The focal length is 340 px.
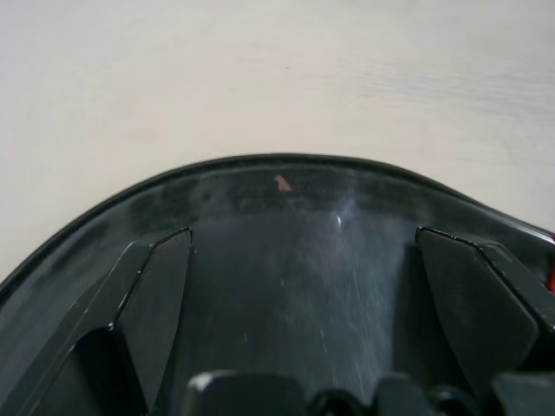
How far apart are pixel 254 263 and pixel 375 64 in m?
0.138

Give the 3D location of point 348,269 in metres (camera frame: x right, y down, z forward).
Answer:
(0.021, 0.018, 0.103)

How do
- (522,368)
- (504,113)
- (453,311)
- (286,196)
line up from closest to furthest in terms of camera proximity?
(522,368) → (453,311) → (286,196) → (504,113)

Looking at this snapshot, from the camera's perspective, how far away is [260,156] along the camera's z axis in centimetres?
12.5

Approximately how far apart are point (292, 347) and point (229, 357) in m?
0.017

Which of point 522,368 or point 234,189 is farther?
point 234,189

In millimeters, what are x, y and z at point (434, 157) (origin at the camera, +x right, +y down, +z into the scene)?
(65, -22, 141)

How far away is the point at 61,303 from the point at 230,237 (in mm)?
50

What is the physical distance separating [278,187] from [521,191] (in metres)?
0.093

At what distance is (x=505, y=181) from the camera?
0.435 feet

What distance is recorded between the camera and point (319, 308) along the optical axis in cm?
9.6

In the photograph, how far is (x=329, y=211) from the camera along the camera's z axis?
115 mm

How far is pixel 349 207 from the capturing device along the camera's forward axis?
0.379ft

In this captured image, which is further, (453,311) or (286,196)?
(286,196)

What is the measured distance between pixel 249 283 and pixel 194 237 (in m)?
0.024

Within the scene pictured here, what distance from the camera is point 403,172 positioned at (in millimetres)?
119

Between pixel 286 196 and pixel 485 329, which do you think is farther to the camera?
pixel 286 196

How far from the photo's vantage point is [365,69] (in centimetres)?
18.2

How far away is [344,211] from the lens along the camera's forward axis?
0.115m

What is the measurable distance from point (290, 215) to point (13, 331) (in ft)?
0.272

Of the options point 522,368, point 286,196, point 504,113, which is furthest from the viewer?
point 504,113

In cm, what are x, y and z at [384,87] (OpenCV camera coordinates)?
(5.4, -6.2, 17.2)

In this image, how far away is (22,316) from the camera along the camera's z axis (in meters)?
0.089
